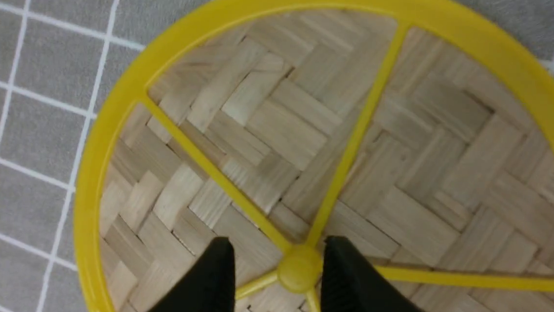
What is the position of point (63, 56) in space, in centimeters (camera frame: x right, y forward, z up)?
(-10.3, 21.3, 4.8)

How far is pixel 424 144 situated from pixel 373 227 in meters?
0.039

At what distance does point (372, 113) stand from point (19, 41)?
17.4cm

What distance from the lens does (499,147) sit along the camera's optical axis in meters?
0.169

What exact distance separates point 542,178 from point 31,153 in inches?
8.92

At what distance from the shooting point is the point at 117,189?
7.93 inches

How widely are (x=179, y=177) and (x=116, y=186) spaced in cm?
3.1

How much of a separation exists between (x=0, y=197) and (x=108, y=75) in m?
0.086

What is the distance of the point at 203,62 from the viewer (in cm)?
19.3

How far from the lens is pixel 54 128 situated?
0.215 meters

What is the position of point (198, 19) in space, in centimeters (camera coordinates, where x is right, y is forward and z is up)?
(-3.5, 19.5, 6.0)

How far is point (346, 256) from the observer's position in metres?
0.102

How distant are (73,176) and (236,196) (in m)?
0.086

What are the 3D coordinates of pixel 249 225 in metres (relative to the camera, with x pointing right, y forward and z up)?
(-0.012, 0.190, -0.030)

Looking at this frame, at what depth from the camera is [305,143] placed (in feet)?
0.607

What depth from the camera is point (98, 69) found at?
21.0 cm

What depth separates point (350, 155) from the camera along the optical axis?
0.591 feet

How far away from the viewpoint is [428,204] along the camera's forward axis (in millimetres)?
175
